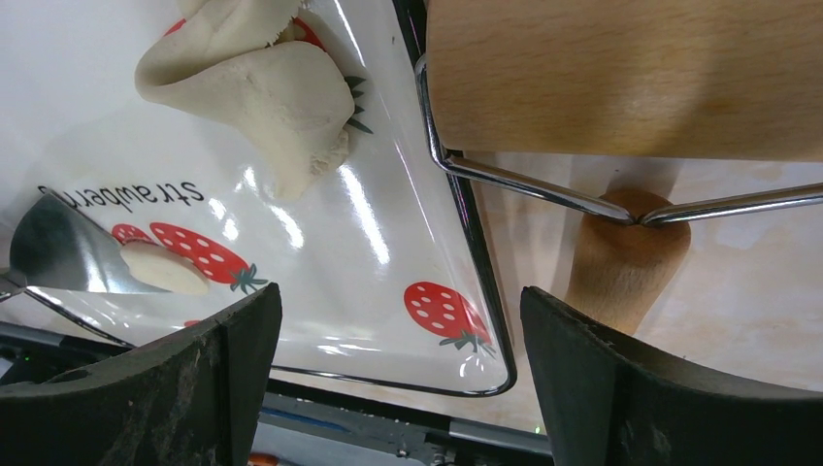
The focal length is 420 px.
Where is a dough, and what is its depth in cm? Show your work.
Location: (161, 269)
Edges: (120, 254), (208, 282)
Size in pixels = √((208 − 120)² + (282 − 254)²) = 92 px
Actual size ≈ 5.1 cm
Depth = focal length × actual size ÷ size in pixels = 420 × 5.1 ÷ 92 = 23.3 cm
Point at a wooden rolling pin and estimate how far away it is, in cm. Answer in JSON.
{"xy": [661, 78], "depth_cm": 6.4}
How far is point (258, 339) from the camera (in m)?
0.124
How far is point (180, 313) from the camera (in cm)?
30.5
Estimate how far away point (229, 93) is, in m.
0.113
